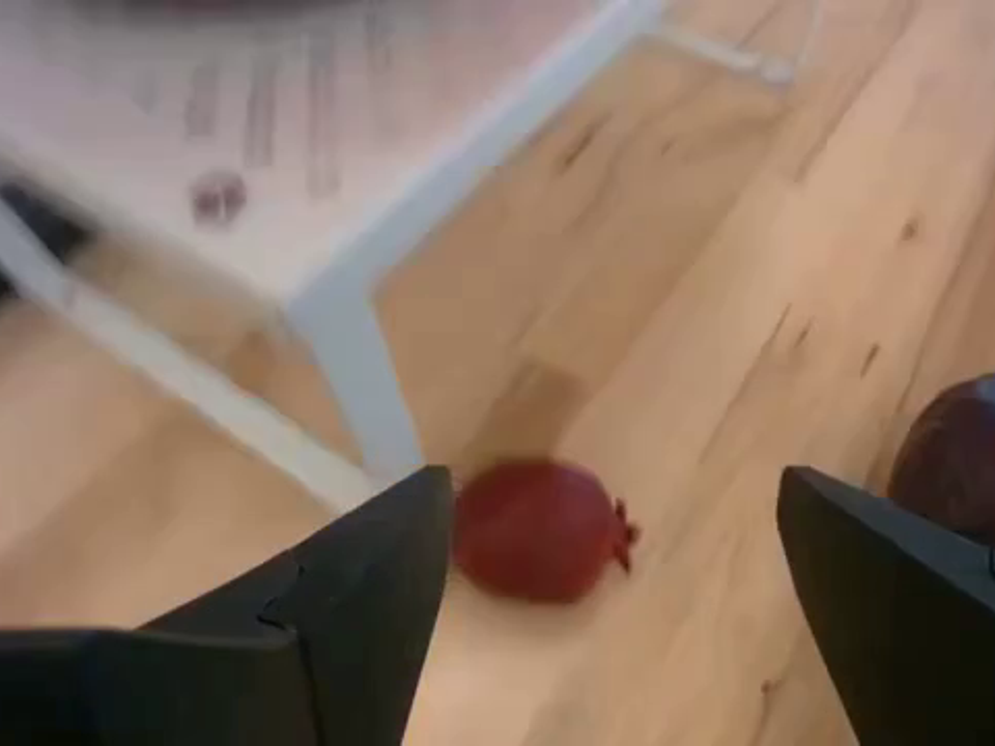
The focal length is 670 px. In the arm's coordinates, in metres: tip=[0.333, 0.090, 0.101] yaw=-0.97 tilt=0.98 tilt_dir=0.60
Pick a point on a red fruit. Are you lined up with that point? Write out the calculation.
Red fruit: at (542, 535)
Spot straight below the gripper: (604, 656)
Error right in the image ≈ -0.017 m
Error up in the image ≈ 0.019 m
Image right, in the arm's axes = (cos(yaw), sin(yaw)) = (cos(-0.97), sin(-0.97)) = (0.565, -0.825)
Image up, in the arm's axes = (-sin(yaw), cos(yaw)) = (0.825, 0.565)
Move = error right × image right + error up × image up = -0.017 × (0.565, -0.825) + 0.019 × (0.825, 0.565) = (0.006, 0.025) m
New position = tip + move = (0.333, 0.090) + (0.006, 0.025) = (0.339, 0.115) m
Length of the move = √(0.006² + 0.025²) = 0.026 m
Lined up (within 0.02 m)? 0.026 ≥ 0.02, so no
